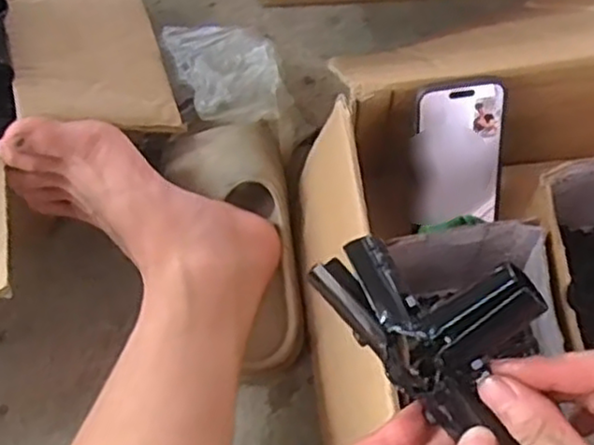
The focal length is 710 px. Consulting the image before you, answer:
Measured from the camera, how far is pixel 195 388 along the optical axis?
42.9cm

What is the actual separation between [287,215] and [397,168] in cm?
10.0

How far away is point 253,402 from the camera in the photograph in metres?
0.565

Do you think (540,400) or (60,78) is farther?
(60,78)

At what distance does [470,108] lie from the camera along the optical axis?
54.9 centimetres

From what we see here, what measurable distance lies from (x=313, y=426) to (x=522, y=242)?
21.5cm

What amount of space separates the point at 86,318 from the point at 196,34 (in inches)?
11.11

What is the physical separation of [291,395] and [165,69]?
0.310 m

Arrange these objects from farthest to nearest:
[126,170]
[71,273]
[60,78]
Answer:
[71,273]
[60,78]
[126,170]

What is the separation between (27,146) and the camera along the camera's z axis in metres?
0.503

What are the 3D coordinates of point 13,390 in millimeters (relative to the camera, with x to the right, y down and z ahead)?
(-231, 137, 566)

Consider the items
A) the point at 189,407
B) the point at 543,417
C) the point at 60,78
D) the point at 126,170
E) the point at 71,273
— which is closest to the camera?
the point at 543,417

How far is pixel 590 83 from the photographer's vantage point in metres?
0.576

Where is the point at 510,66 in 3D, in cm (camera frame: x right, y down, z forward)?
(16.5, -12.0, 55.2)

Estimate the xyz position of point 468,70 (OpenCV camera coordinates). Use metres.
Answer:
(0.133, -0.119, 0.556)

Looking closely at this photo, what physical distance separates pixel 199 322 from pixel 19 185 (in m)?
0.184

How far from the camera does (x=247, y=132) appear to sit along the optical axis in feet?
1.978

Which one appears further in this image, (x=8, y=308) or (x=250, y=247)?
(x=8, y=308)

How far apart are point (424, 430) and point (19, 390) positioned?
370 millimetres

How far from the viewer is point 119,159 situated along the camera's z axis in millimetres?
516

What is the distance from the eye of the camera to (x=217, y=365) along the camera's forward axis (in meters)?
0.454

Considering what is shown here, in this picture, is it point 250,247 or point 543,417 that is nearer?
point 543,417

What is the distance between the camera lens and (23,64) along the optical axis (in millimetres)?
557
